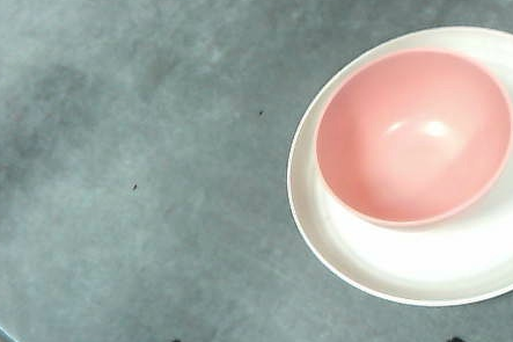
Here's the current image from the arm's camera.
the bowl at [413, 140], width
Looks like 11.9 centimeters.

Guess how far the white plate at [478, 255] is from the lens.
Looks like 33.2 centimeters.

